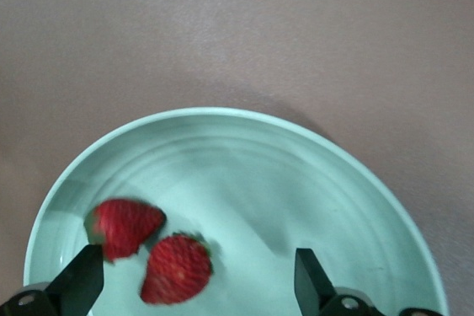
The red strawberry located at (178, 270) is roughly 31mm across.
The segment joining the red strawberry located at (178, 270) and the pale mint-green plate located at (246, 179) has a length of 53mm.
